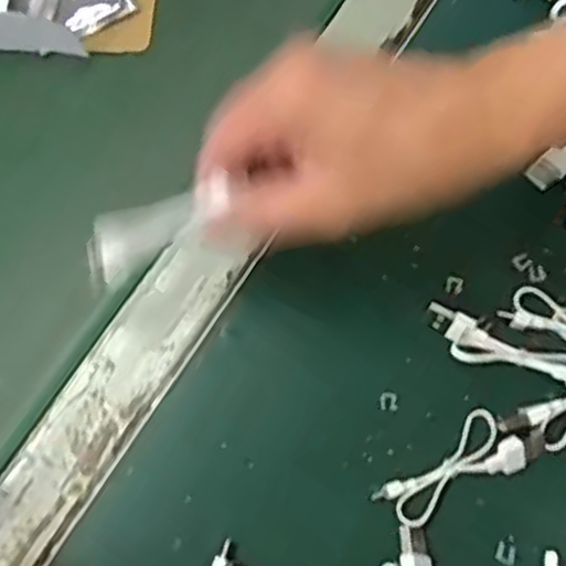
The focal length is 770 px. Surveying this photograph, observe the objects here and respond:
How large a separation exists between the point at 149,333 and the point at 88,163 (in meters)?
0.206

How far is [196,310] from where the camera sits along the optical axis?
0.386 meters

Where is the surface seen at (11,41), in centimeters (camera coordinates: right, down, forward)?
(-15.4, -13.7, 41.3)

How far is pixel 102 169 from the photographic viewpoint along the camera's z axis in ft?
1.793

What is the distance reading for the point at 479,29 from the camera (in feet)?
1.399

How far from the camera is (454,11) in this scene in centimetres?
42.8

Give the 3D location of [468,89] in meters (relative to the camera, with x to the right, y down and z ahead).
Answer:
(0.067, -0.072, 0.285)

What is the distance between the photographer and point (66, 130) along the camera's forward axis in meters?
0.528

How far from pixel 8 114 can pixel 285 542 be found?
0.327 metres

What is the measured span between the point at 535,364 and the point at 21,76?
0.368 m

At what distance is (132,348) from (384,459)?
0.130m

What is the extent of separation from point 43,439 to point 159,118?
27.7cm

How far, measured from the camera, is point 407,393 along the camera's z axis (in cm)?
37.7

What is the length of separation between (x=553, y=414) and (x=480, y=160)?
0.140 m

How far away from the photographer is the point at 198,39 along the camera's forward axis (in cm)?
55.5

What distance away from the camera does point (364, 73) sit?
294 millimetres

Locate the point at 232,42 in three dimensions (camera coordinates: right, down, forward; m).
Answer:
(-0.039, -0.184, 0.571)

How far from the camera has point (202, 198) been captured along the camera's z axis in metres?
0.324
